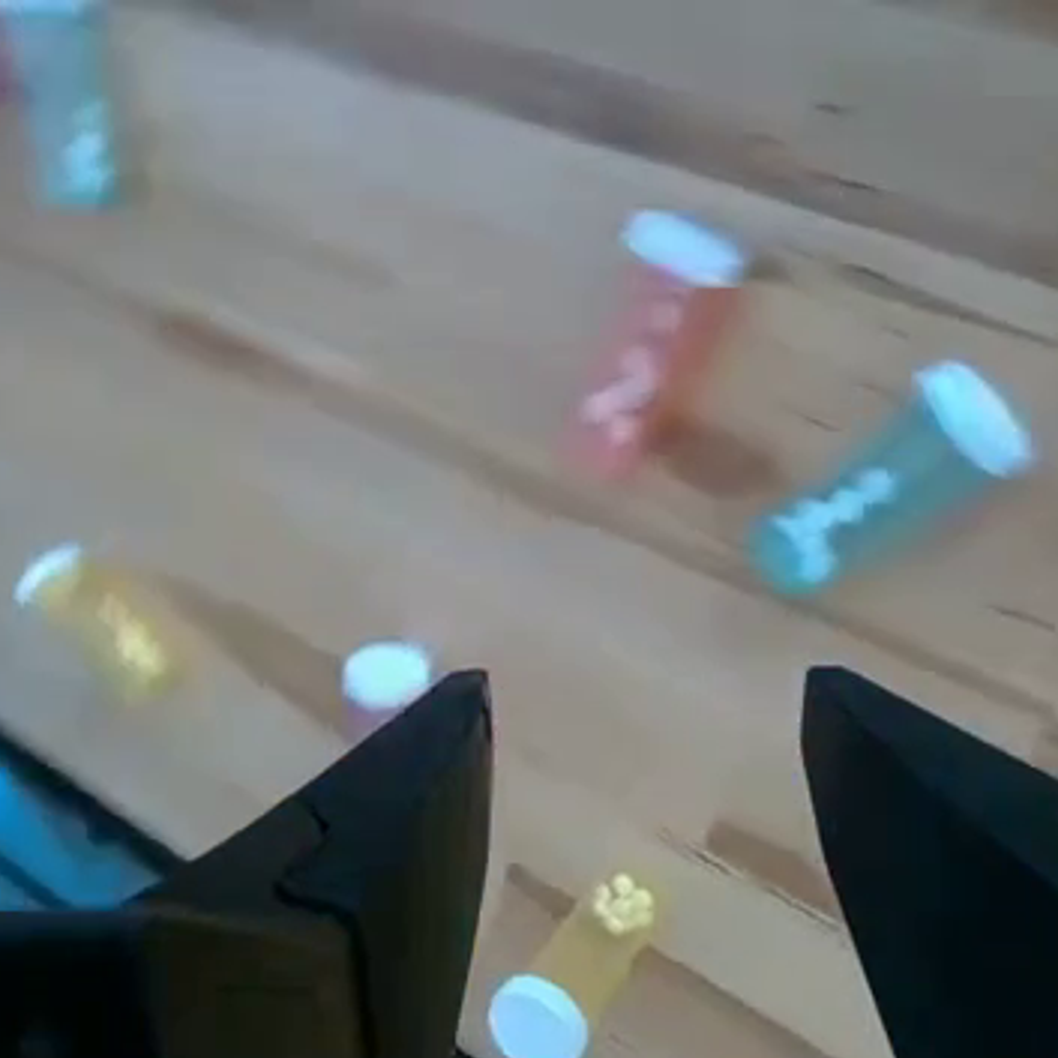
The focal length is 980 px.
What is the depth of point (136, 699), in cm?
39.1
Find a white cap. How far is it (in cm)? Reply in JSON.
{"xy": [966, 403], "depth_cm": 21.2}
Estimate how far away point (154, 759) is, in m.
0.397
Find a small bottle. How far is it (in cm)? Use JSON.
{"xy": [555, 999], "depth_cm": 25.0}
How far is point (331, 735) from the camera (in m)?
0.344
